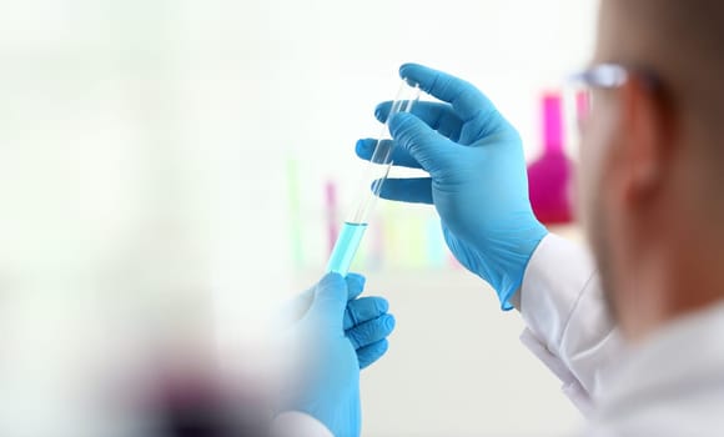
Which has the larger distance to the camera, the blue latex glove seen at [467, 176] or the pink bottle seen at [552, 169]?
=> The pink bottle, I'd say.
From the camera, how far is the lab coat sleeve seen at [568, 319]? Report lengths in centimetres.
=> I'd estimate 97.7 cm.
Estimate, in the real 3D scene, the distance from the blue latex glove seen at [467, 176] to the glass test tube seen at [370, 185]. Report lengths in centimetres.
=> Straight line: 8.4 cm.
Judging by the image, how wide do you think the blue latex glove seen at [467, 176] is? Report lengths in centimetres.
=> I'd estimate 10.4 cm.
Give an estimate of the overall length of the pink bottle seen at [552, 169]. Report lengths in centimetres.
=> around 13.6 cm
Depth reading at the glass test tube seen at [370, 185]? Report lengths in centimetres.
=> I'd estimate 104.9 cm.
